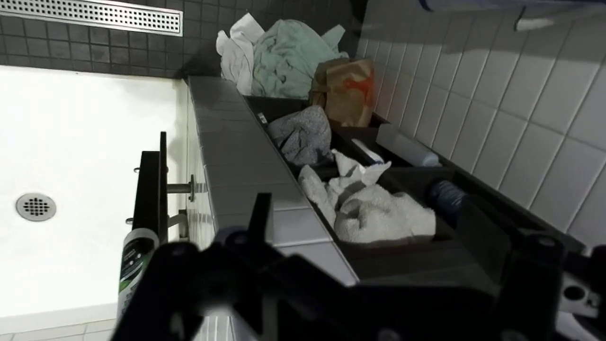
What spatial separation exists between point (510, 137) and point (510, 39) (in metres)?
0.21

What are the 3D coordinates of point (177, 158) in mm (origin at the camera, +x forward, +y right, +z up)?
(1300, -472, 45)

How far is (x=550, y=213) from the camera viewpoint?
2.103ft

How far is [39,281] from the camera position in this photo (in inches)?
53.01

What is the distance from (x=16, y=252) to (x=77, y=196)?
316 millimetres

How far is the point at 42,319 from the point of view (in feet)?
4.57

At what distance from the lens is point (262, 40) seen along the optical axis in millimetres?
1184

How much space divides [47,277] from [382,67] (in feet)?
4.90

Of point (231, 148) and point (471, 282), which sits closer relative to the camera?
point (471, 282)

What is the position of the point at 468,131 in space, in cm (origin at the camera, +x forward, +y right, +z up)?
(82.8, 39.5, 9.3)

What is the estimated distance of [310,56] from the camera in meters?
1.21

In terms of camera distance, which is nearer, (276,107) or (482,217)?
(482,217)

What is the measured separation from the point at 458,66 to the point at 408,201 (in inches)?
18.75

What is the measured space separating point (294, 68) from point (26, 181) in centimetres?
97.6

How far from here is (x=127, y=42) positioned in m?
1.07

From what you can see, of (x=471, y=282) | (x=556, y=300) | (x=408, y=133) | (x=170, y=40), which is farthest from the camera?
(x=170, y=40)

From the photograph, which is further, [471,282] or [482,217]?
[471,282]

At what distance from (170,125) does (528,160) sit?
1076 mm

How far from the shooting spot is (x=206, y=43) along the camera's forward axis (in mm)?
1154

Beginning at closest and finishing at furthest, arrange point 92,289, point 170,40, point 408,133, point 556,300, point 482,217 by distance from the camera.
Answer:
point 556,300 → point 482,217 → point 408,133 → point 170,40 → point 92,289

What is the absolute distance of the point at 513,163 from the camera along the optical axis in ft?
2.35

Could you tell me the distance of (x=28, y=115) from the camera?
1069 millimetres

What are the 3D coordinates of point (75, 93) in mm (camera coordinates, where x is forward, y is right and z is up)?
(1083, -709, 241)
